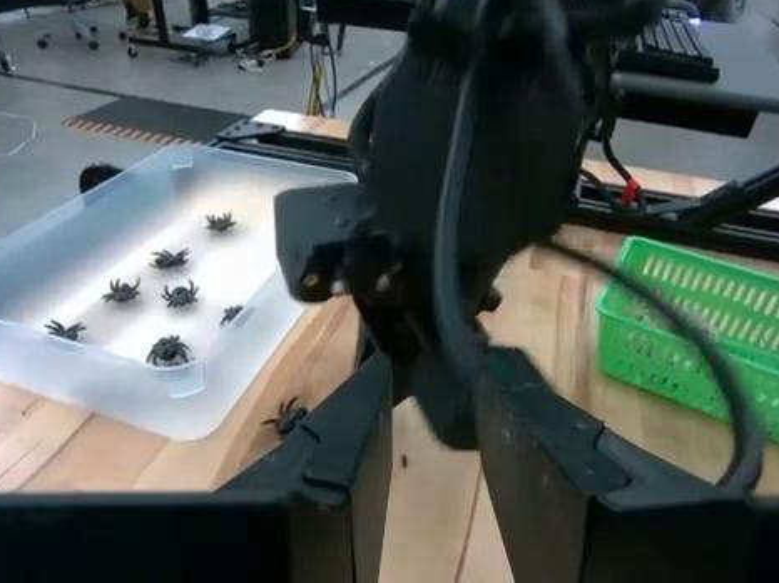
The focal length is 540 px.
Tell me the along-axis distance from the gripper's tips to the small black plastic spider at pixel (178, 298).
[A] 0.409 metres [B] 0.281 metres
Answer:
[B] 0.281 metres
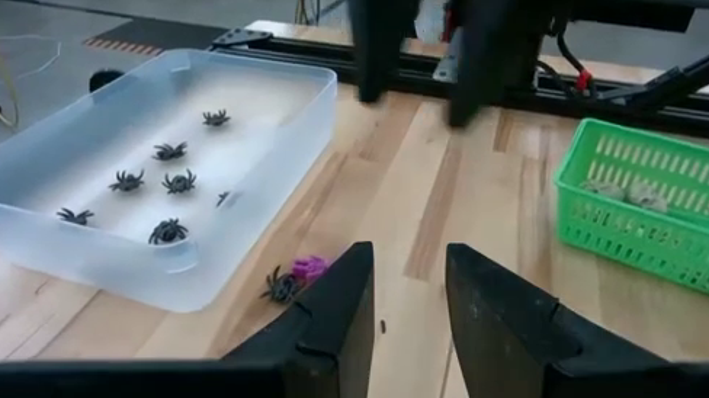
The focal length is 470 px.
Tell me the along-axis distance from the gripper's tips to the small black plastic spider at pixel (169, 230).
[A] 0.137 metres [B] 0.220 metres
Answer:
[B] 0.220 metres
